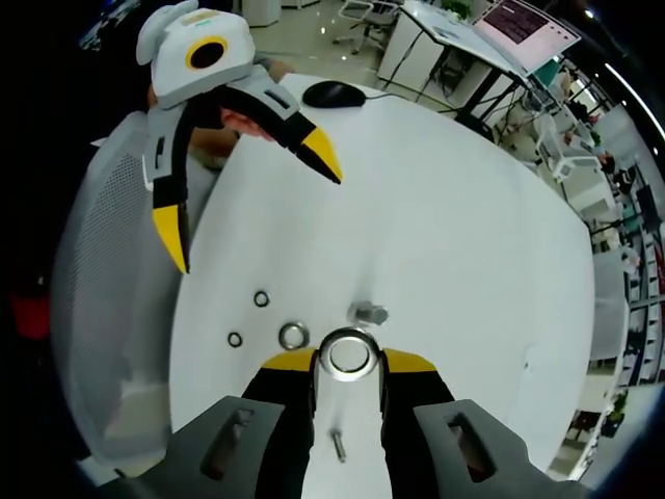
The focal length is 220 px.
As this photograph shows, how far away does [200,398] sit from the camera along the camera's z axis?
19.3 centimetres

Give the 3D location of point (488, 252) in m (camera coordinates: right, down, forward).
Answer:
(0.244, -0.004, 0.305)

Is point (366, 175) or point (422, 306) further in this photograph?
point (366, 175)

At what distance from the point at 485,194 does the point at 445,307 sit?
0.755ft

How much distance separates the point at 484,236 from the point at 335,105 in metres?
0.334

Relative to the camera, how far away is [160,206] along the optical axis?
11.0 centimetres

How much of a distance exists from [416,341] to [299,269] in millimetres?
171

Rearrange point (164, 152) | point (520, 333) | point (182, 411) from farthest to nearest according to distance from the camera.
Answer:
point (520, 333), point (182, 411), point (164, 152)

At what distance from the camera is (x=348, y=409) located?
0.725ft

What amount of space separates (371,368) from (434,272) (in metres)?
0.197

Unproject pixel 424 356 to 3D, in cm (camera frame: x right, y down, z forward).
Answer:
(10.9, 13.2, 25.1)

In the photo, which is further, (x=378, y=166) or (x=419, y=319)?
(x=378, y=166)

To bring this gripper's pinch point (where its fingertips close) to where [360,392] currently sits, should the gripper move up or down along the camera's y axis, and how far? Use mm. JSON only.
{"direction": "down", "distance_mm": 105}

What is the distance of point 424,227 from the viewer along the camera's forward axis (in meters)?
0.293

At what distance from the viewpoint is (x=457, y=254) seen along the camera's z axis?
0.293m

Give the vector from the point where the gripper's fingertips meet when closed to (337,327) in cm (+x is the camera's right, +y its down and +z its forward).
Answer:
(-0.8, 2.3, 11.8)

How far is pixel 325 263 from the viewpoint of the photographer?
25.9 cm

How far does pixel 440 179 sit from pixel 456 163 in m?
0.067

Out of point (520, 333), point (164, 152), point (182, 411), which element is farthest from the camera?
point (520, 333)

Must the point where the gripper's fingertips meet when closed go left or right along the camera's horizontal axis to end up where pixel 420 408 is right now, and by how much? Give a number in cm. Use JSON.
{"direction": "right", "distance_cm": 2.2}

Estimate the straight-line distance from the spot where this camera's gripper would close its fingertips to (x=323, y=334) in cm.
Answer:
12.0

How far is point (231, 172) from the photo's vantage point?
268mm

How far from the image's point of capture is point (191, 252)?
23.5 centimetres

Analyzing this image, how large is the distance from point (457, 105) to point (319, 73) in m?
1.247

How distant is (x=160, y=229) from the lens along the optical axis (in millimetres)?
111

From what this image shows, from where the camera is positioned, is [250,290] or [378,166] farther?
[378,166]

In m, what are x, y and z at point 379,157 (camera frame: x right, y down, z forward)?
(0.060, -0.147, 0.309)
